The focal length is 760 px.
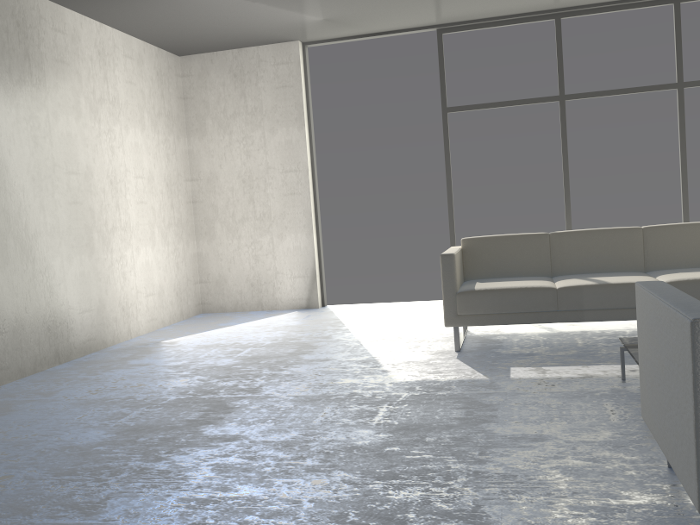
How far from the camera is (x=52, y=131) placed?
519 cm

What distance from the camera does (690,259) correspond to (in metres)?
4.85

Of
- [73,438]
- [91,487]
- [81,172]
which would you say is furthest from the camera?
[81,172]

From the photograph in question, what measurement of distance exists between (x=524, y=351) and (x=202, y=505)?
2.59m

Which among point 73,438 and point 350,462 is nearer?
point 350,462

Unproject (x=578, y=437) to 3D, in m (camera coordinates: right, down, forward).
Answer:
(0.83, 0.64, 2.81)

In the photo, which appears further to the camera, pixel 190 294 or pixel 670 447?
pixel 190 294

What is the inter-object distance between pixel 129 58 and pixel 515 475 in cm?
513

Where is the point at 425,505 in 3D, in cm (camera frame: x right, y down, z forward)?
(22, 72, 226)

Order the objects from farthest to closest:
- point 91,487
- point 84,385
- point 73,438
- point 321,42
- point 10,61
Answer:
point 321,42
point 10,61
point 84,385
point 73,438
point 91,487

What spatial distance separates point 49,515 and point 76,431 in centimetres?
102

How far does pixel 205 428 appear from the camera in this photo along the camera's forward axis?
10.7 ft

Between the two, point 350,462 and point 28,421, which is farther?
point 28,421

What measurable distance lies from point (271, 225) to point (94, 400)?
3.53 m

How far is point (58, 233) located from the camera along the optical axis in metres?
5.18

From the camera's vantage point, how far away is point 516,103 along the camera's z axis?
6874mm

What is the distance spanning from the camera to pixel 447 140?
7.02 meters

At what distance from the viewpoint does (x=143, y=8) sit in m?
5.62

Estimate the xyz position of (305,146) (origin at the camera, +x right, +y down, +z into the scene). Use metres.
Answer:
(-0.42, -1.09, 7.13)

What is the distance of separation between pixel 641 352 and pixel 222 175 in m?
5.50

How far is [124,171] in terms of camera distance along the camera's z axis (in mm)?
6141

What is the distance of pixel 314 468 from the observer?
8.71ft

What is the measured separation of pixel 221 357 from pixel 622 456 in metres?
2.96
